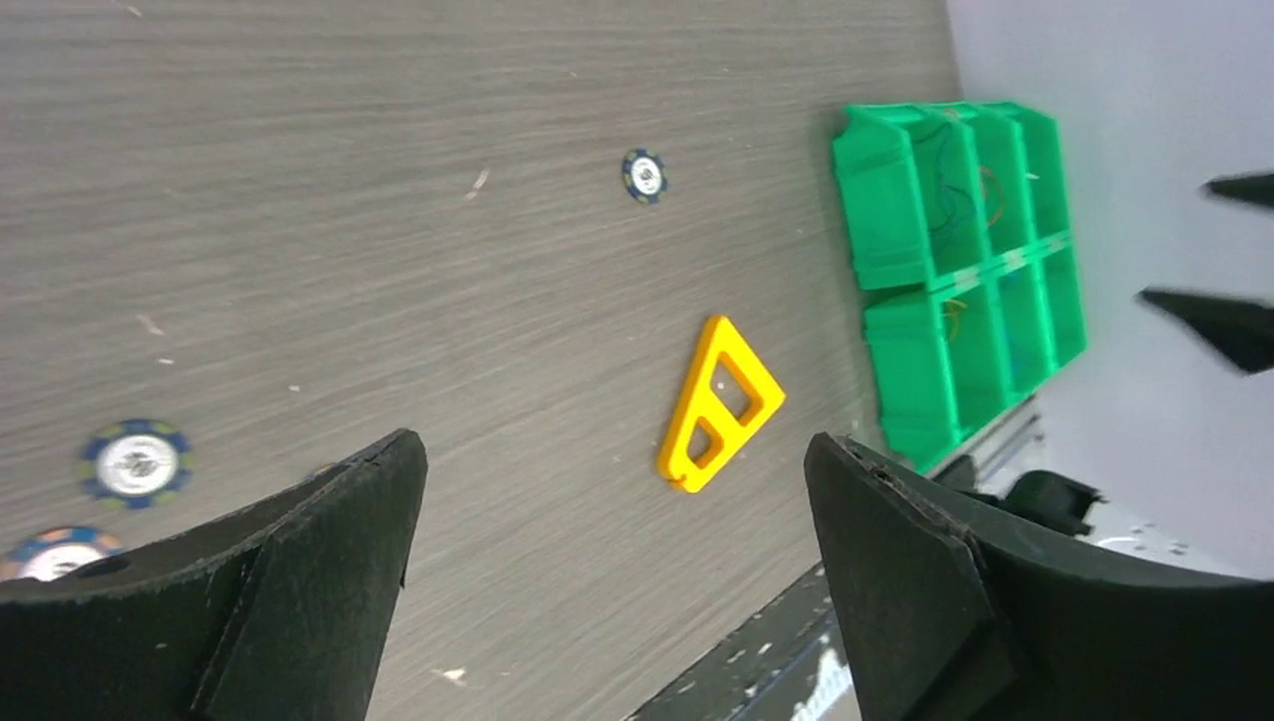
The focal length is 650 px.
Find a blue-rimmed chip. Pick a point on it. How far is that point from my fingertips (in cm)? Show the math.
Where the fingertips would meet: pixel (623, 442), depth ≈ 14.9 cm
Blue-rimmed chip: pixel (134, 461), depth ≈ 28.9 cm
Ahead = object depth − fingertip depth = 28.9 − 14.9 = 14.0 cm
Right of the fingertips ≈ -22.3 cm
Down from the fingertips ≈ 2.7 cm
Distance = √(ahead² + right² + down²) = √(14.0² + (-22.3)² + 2.7²) = 26.5 cm
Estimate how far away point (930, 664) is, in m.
0.091
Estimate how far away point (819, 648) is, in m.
0.580
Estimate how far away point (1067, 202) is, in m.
0.793
